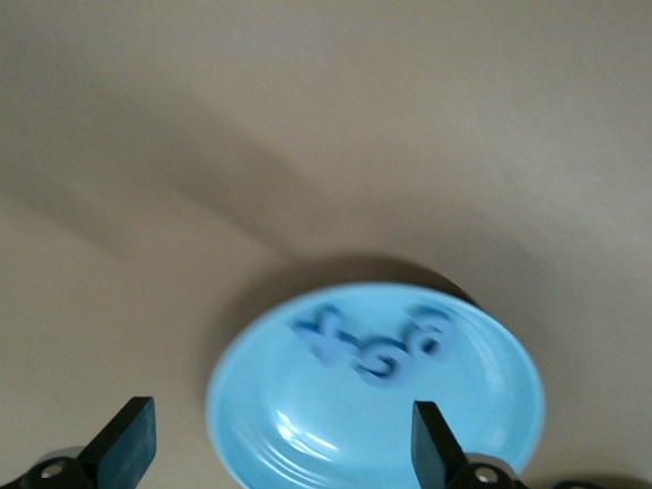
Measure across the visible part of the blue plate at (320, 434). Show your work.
Actual size ~ 19.2 cm
Edges: (222, 461), (517, 340)
Size in the image = sqrt((517 - 222)**2 + (461 - 340)**2) = 319 px
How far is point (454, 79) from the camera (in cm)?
20.4
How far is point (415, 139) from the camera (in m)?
0.216
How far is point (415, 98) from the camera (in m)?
0.208
